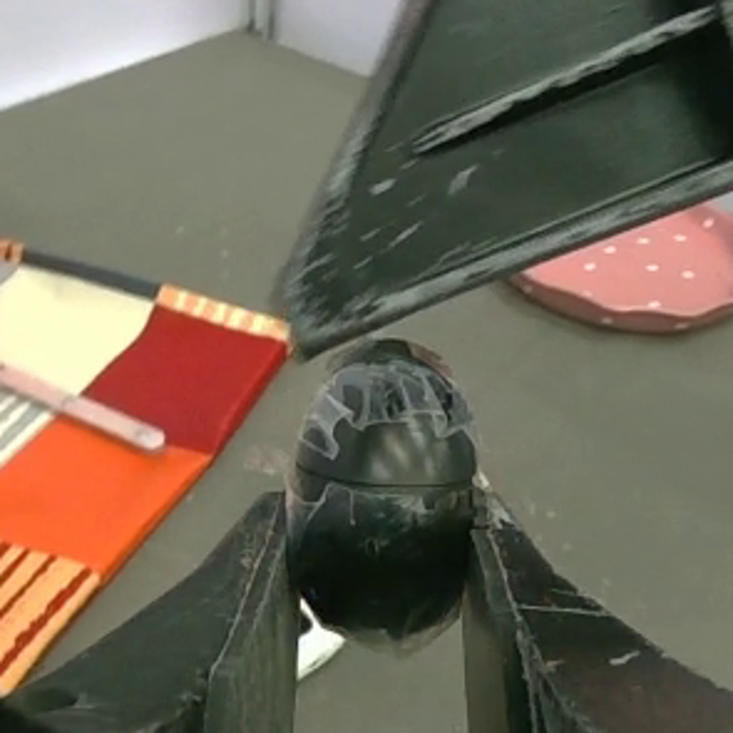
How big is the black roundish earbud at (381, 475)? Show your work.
Physical size ≈ 4.0 cm
Opposite edges: (372, 645), (389, 342)
Apparent size = √((389 - 372)² + (645 - 342)²) = 303 px
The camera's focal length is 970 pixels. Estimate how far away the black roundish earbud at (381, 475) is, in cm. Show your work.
Distance from the camera = focal length · physical size / apparent size = 970 · 4.0 / 303 = 12.8 cm
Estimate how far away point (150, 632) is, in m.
0.092
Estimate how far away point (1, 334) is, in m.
0.540
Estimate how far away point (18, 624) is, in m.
0.386
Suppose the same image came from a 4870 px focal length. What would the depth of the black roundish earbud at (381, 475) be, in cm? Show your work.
Distance from the camera = focal length · physical size / apparent size = 4870 · 4.0 / 303 = 64.3 cm
